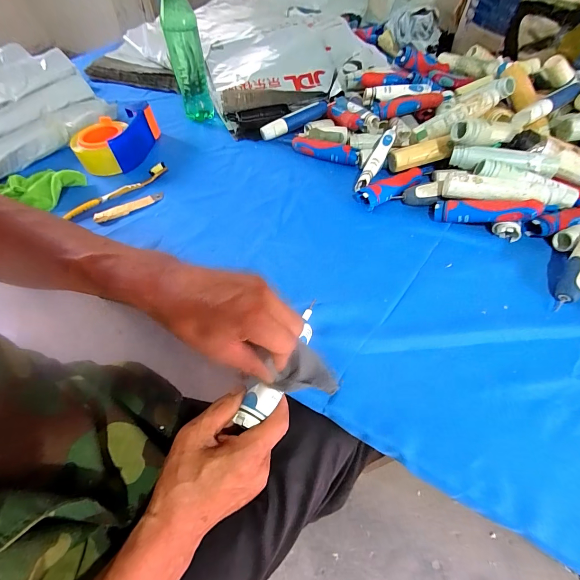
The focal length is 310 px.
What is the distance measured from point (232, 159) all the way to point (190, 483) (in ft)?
1.692

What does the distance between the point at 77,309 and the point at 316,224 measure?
1040 mm

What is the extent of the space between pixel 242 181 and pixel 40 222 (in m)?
0.322

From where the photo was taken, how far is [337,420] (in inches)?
12.16

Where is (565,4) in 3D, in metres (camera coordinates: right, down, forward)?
(0.500, -0.519, 0.554)

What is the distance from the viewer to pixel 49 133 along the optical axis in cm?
55.8

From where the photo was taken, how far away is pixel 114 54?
83.6cm

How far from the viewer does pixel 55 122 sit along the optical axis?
0.564 meters

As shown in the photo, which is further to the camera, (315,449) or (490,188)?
(490,188)

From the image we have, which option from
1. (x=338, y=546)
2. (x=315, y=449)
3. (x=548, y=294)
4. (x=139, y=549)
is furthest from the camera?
(x=338, y=546)

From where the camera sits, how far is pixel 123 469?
30.4 cm

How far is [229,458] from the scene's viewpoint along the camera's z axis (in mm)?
248

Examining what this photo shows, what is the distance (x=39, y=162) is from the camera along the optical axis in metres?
0.557

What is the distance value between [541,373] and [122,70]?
3.556 ft

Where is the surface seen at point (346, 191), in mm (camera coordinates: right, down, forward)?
(93, -163, 506)

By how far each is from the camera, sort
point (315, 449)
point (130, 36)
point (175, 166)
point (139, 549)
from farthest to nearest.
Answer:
point (130, 36), point (175, 166), point (315, 449), point (139, 549)

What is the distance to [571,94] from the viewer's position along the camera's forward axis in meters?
0.490

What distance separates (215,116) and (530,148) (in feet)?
1.912

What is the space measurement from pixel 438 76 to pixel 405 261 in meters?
0.459

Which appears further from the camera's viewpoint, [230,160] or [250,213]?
[230,160]

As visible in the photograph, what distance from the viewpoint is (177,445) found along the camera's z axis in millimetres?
259

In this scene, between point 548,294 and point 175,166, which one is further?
point 175,166

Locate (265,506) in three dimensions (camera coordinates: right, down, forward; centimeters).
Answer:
(-2.3, 19.8, 27.8)
